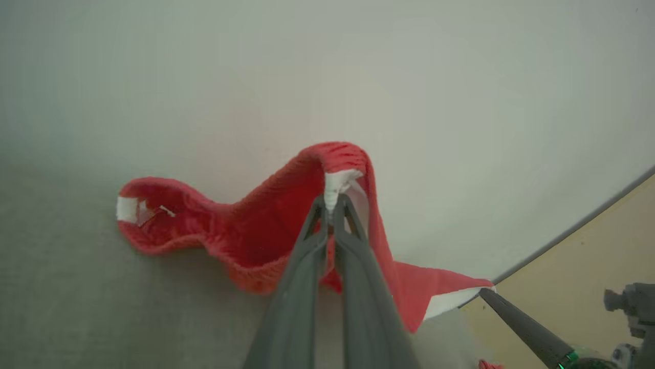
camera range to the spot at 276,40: 258 mm
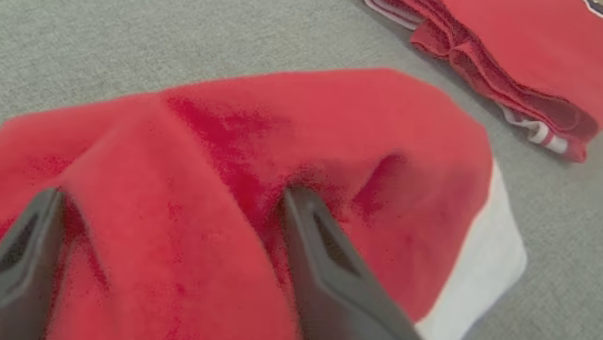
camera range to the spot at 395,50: 347 mm
